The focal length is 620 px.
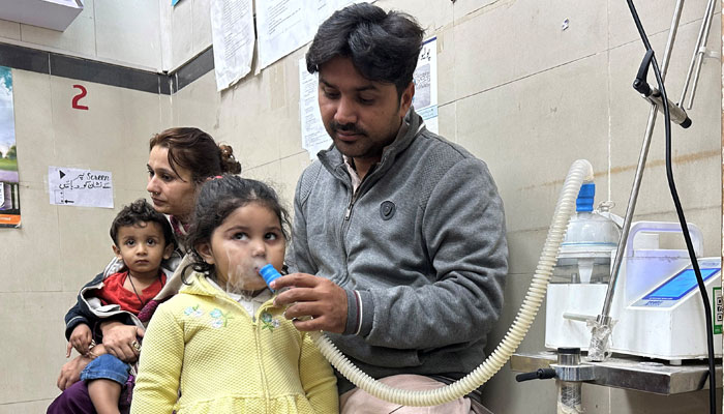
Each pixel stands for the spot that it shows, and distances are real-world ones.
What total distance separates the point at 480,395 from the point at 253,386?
0.54 metres

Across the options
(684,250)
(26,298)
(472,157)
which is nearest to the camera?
(684,250)

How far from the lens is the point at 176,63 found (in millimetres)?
3080

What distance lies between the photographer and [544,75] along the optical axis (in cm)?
135

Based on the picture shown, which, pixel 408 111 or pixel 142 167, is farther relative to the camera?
pixel 142 167

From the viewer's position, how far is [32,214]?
8.84 feet

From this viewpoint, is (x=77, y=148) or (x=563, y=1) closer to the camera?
(x=563, y=1)

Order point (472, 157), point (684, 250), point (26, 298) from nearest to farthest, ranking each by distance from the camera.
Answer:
point (684, 250) < point (472, 157) < point (26, 298)

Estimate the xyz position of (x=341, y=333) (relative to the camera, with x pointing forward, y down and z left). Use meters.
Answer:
(1.08, 0.22, 0.04)

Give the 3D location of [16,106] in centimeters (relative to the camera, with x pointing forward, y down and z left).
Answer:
(269, -44, 151)

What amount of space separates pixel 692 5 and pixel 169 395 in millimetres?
1181

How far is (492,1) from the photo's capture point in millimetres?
1467

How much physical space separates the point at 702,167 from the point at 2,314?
8.72ft

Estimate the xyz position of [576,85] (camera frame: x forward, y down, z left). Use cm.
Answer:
(129, -25, -45)

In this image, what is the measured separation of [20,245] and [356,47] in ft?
7.08

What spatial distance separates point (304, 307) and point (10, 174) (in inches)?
85.9

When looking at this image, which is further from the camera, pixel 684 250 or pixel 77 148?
pixel 77 148

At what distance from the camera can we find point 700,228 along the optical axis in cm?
108

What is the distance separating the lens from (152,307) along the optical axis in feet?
5.41

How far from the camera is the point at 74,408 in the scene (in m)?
1.52

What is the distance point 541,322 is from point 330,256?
482 mm

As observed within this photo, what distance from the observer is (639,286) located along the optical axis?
103cm

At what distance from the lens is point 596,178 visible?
1244 mm
